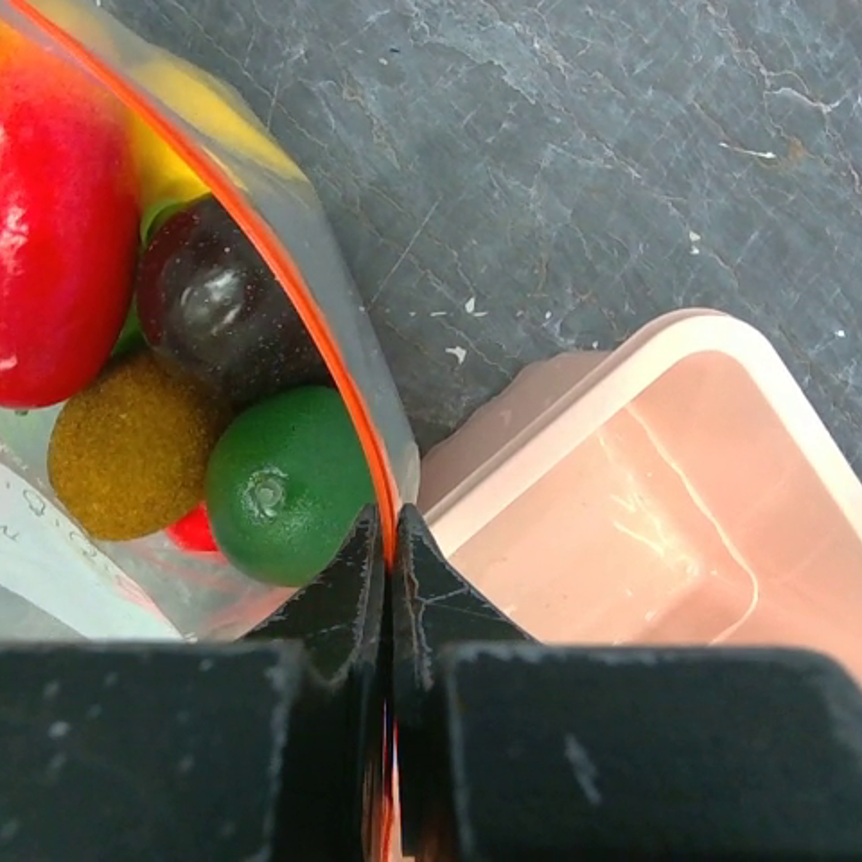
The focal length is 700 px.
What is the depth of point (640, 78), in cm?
35.3
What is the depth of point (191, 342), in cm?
20.6
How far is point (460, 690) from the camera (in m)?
0.035
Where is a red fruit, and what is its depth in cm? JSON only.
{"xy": [26, 198], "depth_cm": 18.5}
